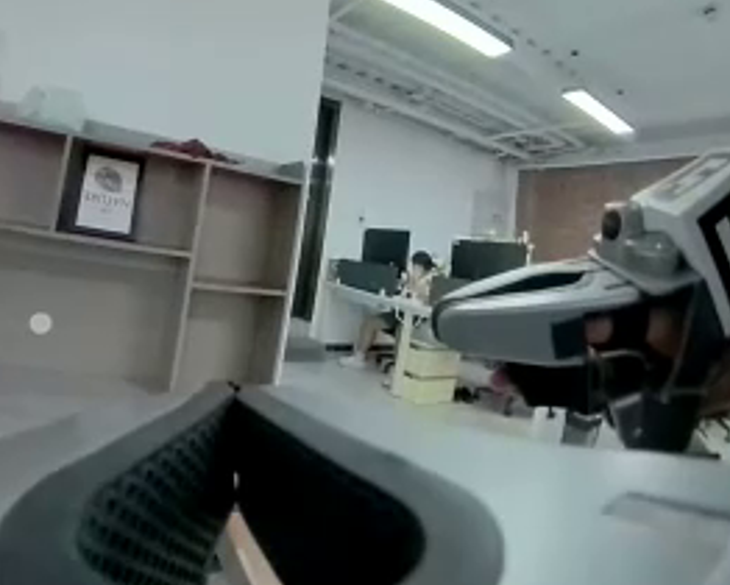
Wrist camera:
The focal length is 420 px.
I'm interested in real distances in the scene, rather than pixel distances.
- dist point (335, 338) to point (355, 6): 3.04 m
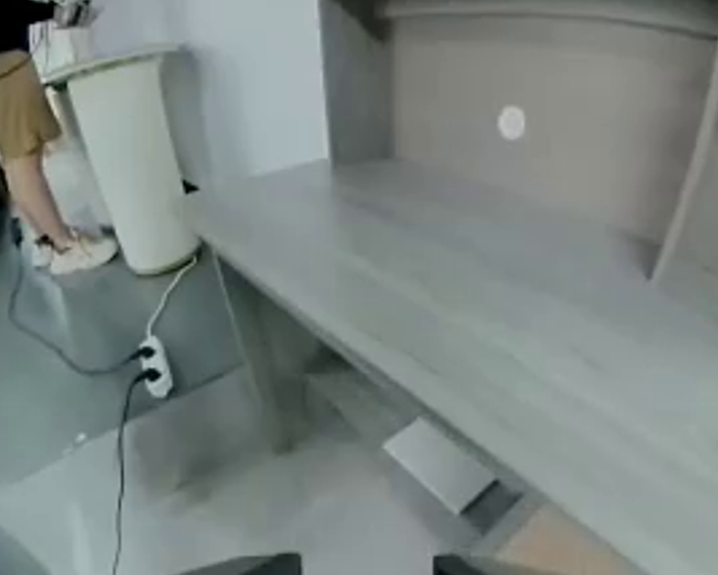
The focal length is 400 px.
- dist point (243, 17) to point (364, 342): 1.22 m
